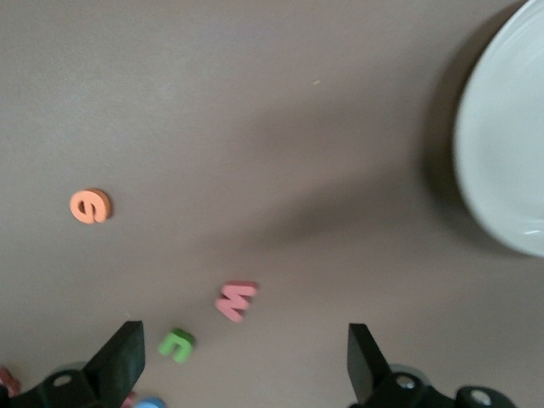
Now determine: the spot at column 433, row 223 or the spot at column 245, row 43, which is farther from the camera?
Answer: the spot at column 433, row 223
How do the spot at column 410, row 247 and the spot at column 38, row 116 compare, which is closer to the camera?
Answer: the spot at column 38, row 116
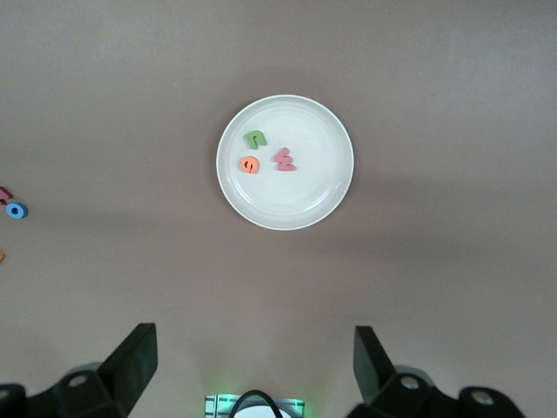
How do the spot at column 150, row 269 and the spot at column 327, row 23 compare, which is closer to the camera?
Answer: the spot at column 327, row 23
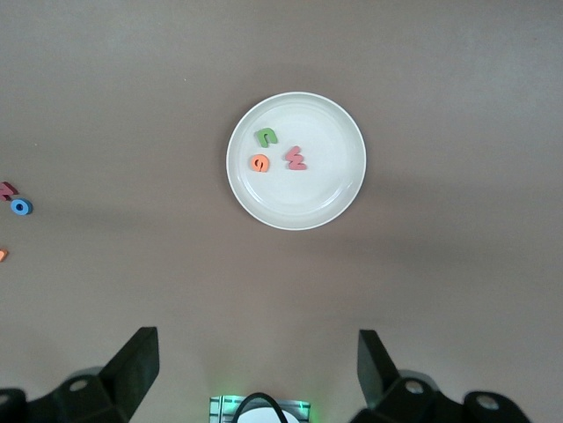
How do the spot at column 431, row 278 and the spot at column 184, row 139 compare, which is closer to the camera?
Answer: the spot at column 184, row 139
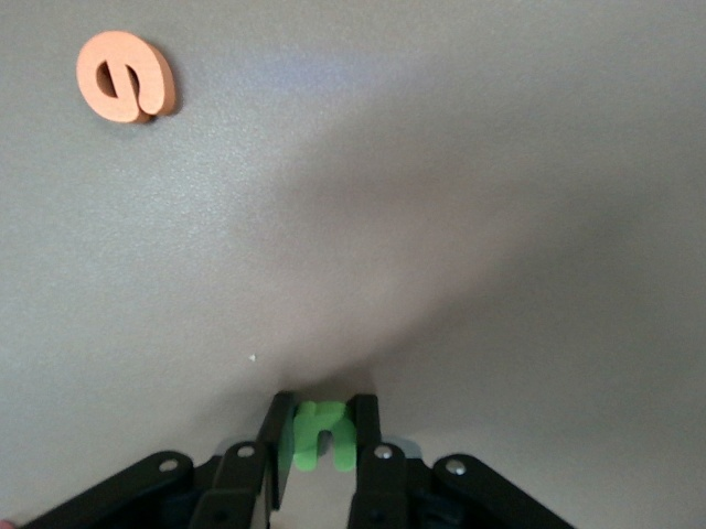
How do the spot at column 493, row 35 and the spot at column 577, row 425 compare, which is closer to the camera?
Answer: the spot at column 493, row 35
